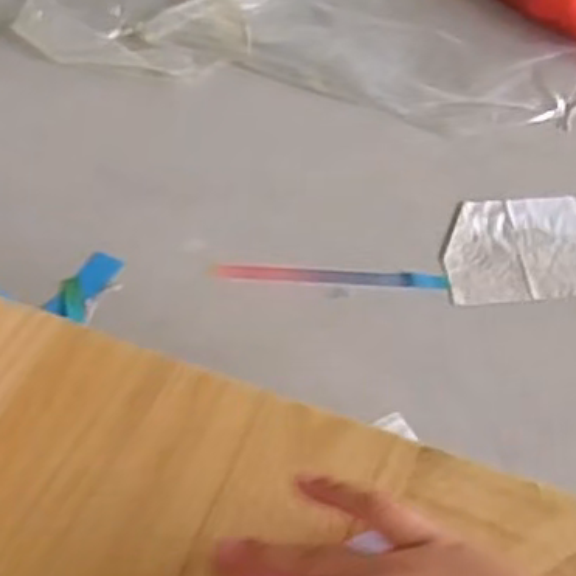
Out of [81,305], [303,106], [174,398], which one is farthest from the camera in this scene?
[303,106]

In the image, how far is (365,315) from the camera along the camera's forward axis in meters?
1.13

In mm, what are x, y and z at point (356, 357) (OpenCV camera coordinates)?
(76, 78, 1100)

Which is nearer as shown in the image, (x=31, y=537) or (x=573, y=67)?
(x=31, y=537)

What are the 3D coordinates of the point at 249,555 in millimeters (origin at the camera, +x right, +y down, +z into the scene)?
(-17, 118, 441)

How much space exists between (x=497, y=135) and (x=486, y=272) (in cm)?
23.7

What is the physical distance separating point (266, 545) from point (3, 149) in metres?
0.97

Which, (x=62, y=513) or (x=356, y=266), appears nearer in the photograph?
(x=62, y=513)

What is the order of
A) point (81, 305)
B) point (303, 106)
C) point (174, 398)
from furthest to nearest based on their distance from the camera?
point (303, 106) > point (81, 305) > point (174, 398)

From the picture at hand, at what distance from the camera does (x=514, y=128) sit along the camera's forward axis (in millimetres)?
1325

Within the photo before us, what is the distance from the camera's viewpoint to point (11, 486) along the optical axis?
1.558 feet

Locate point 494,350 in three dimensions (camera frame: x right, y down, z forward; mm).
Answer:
(233, 70, 1102)

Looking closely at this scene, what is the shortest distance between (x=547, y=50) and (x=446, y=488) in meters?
1.10

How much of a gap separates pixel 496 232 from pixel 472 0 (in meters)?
0.50

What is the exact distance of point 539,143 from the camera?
51.62 inches

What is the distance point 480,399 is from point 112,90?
67.0 centimetres

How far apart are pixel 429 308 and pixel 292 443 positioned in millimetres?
664

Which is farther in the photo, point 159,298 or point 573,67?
point 573,67

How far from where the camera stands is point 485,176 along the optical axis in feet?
4.17

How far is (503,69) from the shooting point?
4.618ft

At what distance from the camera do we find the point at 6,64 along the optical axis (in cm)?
139.9

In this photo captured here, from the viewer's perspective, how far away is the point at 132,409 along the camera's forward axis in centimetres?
50.0

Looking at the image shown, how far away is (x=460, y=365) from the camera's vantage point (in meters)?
1.09
